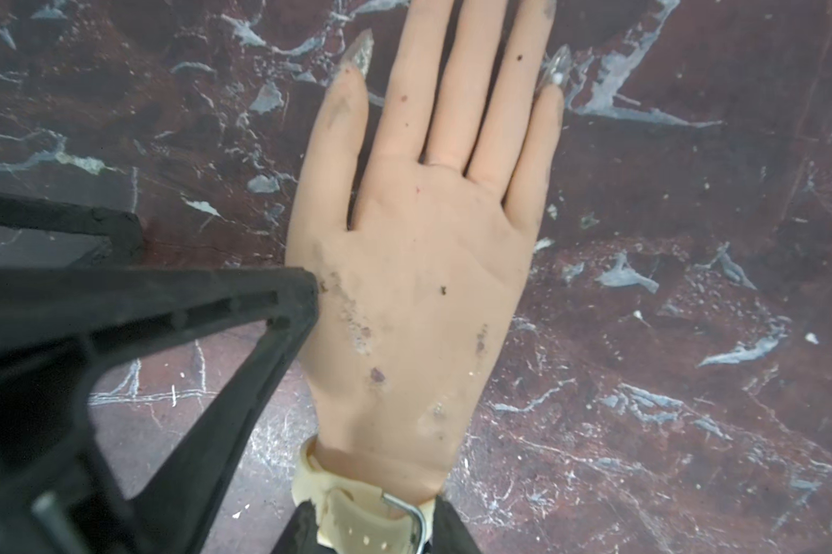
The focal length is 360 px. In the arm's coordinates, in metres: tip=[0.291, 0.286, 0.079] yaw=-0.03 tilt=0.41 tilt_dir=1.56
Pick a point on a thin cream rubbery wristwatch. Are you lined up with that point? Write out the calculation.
Thin cream rubbery wristwatch: pixel (375, 529)
Going straight down, the gripper lands at: (375, 486)
Gap right in the picture ≈ 0.000 m
Gap up in the picture ≈ -0.010 m
Picture right, in the arm's axes = (cos(yaw), sin(yaw)) = (cos(-0.03), sin(-0.03)) = (1.000, -0.030)
Picture up, in the arm's axes = (-sin(yaw), cos(yaw)) = (0.030, 1.000)
Move = gap right * picture right + gap up * picture up = 0.000 * (1.000, -0.030) + (-0.010) * (0.030, 1.000) = (0.000, -0.010) m
Goal = tip + move = (0.291, 0.286) + (0.000, -0.010) = (0.291, 0.276) m
Distance to move = sqrt(0.000^2 + (-0.010)^2) = 0.010 m
Lined up (within 0.02 m)? 0.010 < 0.02, so yes
